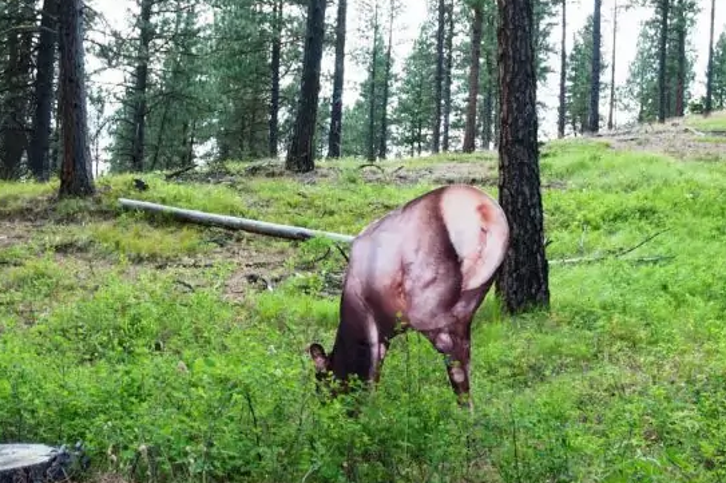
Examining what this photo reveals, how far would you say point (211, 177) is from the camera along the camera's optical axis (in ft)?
54.1

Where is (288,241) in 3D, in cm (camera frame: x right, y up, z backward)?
(-123, 0, -1205)

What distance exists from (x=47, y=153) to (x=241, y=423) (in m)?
17.8

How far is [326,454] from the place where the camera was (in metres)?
4.00

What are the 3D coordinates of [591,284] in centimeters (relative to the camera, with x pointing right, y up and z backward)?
(283, -53, -916)

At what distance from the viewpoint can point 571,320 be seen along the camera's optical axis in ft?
26.4

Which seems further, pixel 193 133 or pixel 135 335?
pixel 193 133

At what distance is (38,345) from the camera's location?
7319 millimetres

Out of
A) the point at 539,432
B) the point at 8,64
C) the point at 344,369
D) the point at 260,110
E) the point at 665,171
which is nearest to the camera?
the point at 539,432

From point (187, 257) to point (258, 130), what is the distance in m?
26.8

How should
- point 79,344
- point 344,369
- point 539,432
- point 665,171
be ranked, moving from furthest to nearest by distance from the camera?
point 665,171, point 79,344, point 344,369, point 539,432

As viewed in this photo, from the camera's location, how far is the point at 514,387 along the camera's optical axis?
20.7 ft

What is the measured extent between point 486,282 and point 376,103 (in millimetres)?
51671

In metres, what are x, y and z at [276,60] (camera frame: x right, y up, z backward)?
(-3.81, 7.90, -32.21)

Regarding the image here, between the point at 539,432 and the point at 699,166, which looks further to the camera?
the point at 699,166

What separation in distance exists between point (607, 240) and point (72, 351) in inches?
301

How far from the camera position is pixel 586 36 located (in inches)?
2264

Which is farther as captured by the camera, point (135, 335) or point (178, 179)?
point (178, 179)

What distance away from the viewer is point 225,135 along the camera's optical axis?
38243 millimetres

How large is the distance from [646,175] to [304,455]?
1287 cm

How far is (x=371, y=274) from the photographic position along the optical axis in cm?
484

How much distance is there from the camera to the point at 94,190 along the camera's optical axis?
45.2 feet

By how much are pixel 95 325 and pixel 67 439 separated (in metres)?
3.68
